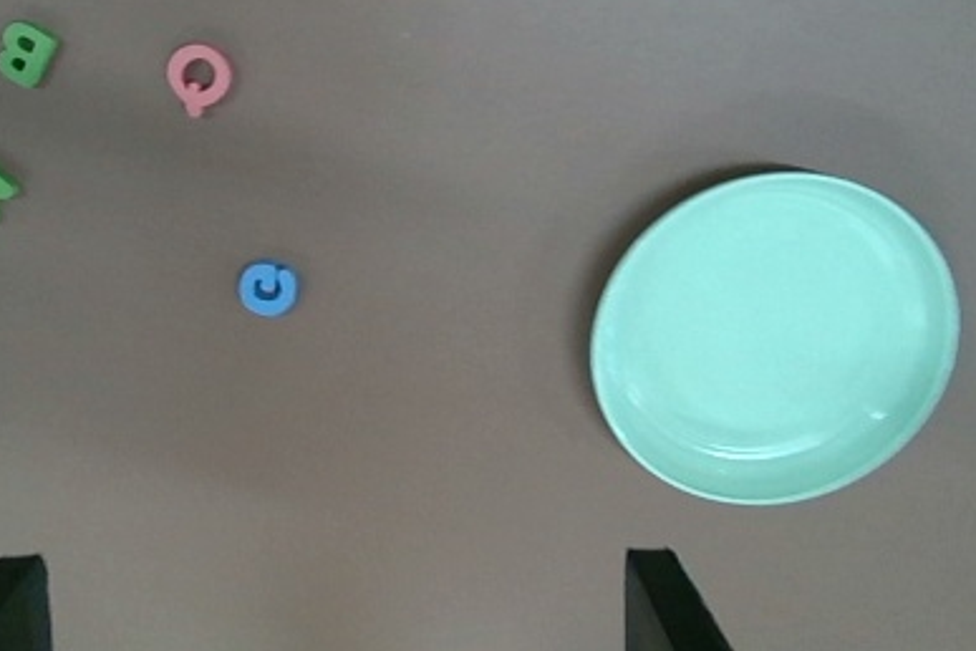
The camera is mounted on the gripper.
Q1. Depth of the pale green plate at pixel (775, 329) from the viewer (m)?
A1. 0.553

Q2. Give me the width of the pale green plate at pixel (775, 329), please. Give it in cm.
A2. 19.9

